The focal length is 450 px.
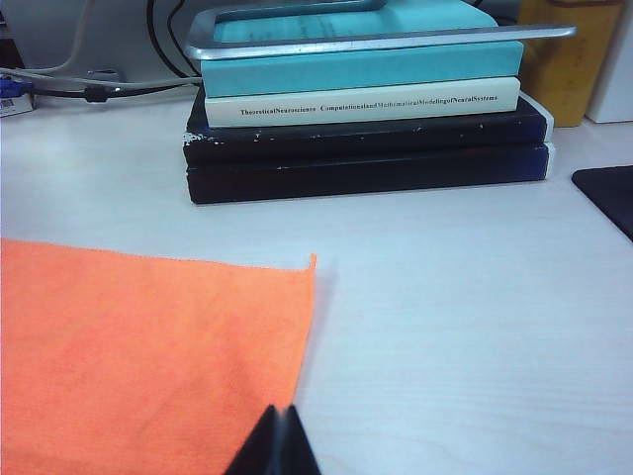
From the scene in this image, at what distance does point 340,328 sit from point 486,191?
0.188m

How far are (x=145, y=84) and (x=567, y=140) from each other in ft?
1.488

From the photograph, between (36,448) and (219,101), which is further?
(219,101)

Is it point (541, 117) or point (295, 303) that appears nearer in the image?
point (295, 303)

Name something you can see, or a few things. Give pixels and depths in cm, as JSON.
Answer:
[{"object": "stacked books", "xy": [367, 108], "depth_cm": 36.1}]

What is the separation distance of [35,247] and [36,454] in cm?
16.7

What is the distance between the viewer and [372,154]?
0.360m

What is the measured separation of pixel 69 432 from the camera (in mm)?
211

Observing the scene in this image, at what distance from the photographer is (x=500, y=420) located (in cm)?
21.2

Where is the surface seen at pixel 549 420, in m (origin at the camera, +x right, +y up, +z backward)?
(0.106, -0.086, -0.211)

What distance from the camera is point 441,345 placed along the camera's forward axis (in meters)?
0.246

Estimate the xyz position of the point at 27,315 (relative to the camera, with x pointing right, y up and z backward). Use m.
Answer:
(-0.177, -0.047, -0.271)

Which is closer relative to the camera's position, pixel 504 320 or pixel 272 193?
pixel 504 320

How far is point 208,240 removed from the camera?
324mm

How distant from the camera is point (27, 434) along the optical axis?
0.691 ft

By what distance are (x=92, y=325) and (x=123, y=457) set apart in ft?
0.298

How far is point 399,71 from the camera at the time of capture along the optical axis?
358 millimetres

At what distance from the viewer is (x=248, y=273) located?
29.4 centimetres
